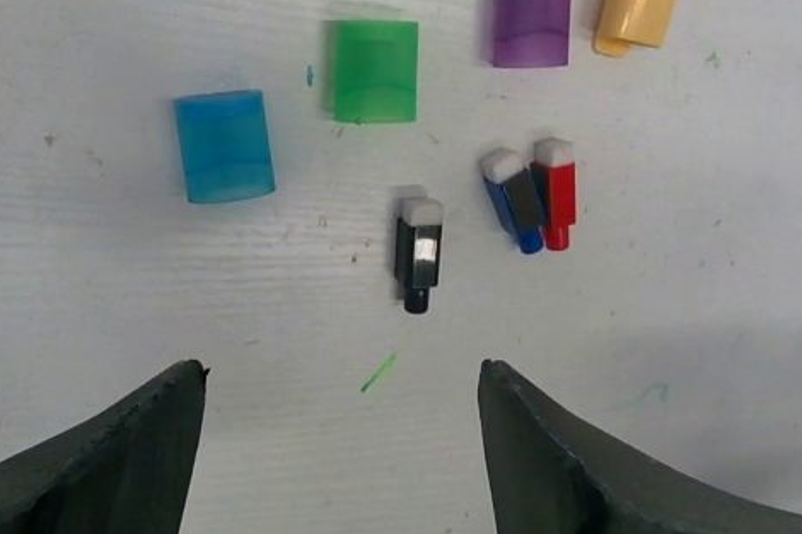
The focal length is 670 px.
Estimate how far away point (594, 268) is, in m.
0.270
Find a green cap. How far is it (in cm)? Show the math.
Position in the image: (376, 52)
Opposite edges: (376, 21), (376, 121)
Size in pixels = 121 - 21 = 100 px
Actual size: about 2.9 cm
Distance = focal length * actual size / size in pixels = 670 * 2.9 / 100 = 19.4 cm
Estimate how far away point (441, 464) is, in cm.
27.7
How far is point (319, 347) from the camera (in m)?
0.240
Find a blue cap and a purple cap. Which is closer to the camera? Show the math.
Blue cap: pixel (220, 125), depth: about 19.0 cm
Purple cap: pixel (531, 34), depth: about 21.2 cm
Depths: 19.0 < 21.2
Closer: blue cap
